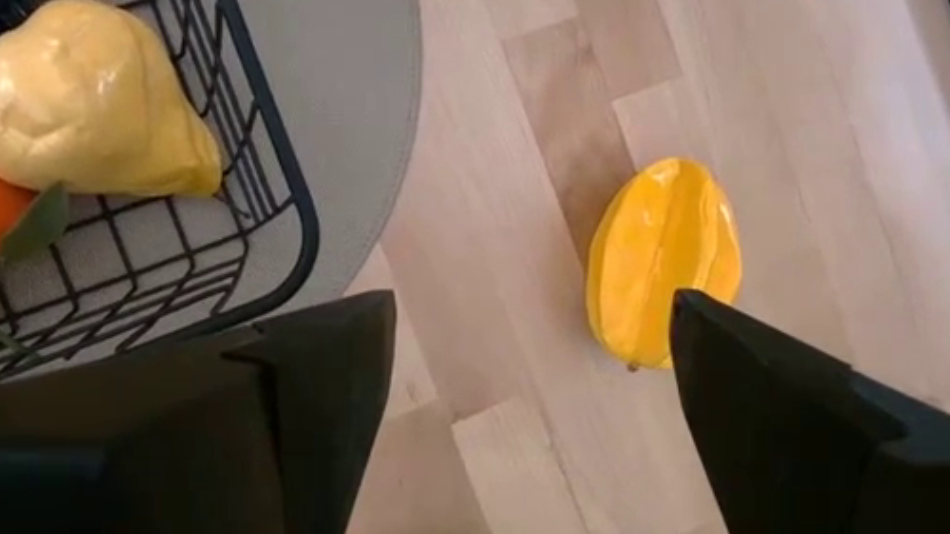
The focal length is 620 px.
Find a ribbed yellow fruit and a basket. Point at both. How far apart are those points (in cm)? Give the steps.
Ribbed yellow fruit: pixel (665, 244), depth ≈ 27.7 cm
Basket: pixel (158, 272), depth ≈ 27.6 cm
Offset across the image ≈ 22.7 cm
Depth offset = 27.7 - 27.6 = 0.1 cm
Straight-line distance = √(offset across the image² + depth offset²) = √(22.7² + 0.1²) = 22.7 cm
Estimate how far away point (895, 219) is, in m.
0.369
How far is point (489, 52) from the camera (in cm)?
31.2
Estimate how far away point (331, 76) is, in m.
0.294
